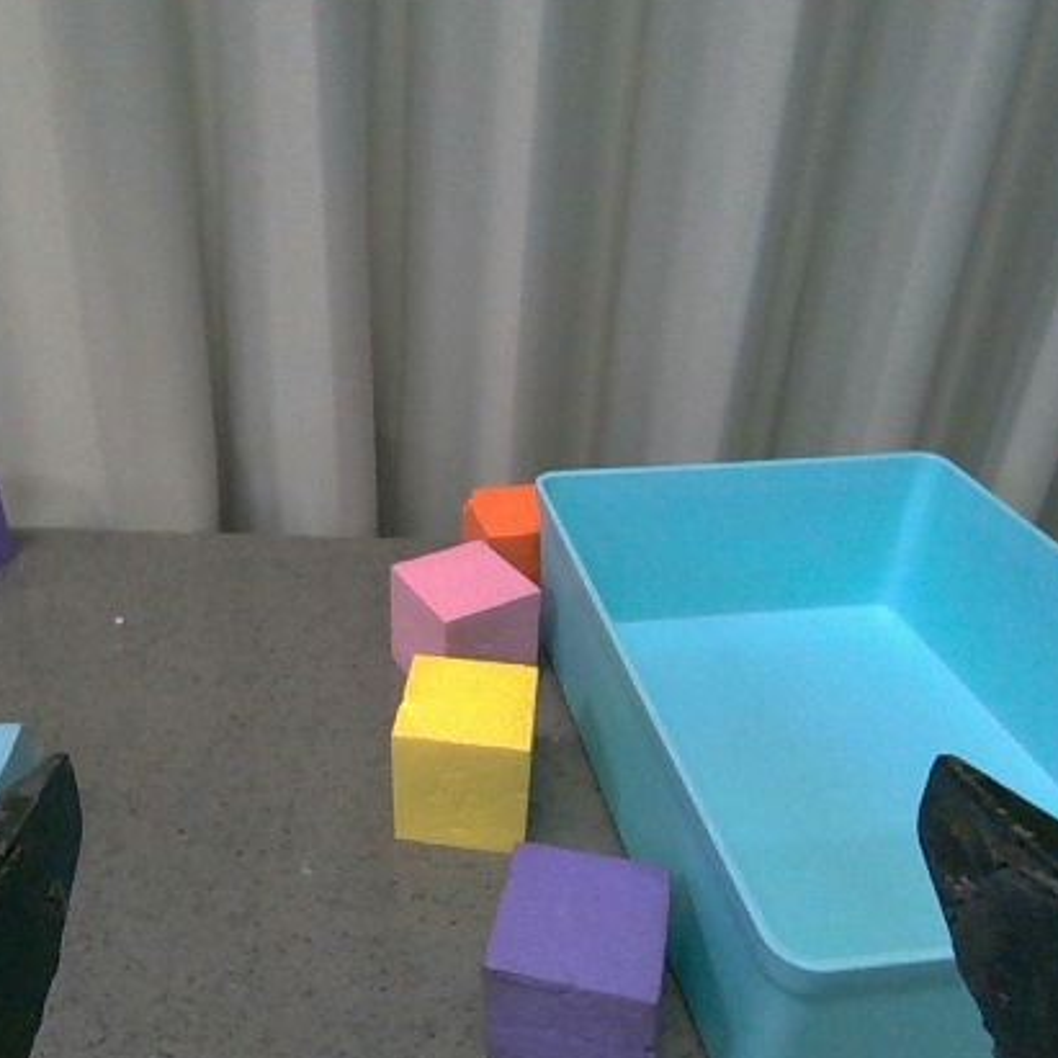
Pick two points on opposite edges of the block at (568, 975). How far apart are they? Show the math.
Actual size ≈ 5.8 cm
Edge pixels: (484, 969), (664, 983)
Size in pixels = sqrt((664 - 484)^2 + (983 - 969)^2) = 181 px
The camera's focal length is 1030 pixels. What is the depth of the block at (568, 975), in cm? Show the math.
Distance = focal length * actual size / size in pixels = 1030 * 5.8 / 181 = 33.0 cm
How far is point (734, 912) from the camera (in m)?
0.33
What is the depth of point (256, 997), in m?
0.40
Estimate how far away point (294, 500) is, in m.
0.73
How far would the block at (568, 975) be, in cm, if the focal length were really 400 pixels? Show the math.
Distance = focal length * actual size / size in pixels = 400 * 5.8 / 181 = 12.8 cm
